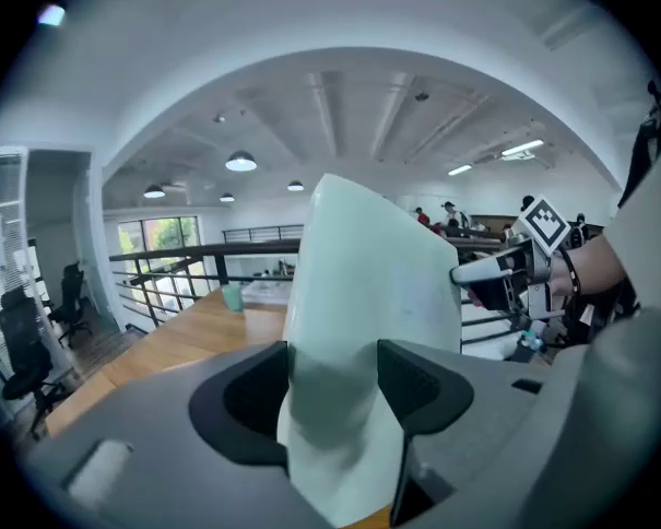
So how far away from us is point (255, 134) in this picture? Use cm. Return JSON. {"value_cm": 331.9}
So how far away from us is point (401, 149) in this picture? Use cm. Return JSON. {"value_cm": 464.9}
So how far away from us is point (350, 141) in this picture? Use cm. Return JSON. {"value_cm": 444.3}
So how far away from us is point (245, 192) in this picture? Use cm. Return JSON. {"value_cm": 597.0}
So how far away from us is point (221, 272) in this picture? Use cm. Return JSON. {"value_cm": 101.6}
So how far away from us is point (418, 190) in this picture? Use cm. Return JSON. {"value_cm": 562.6}
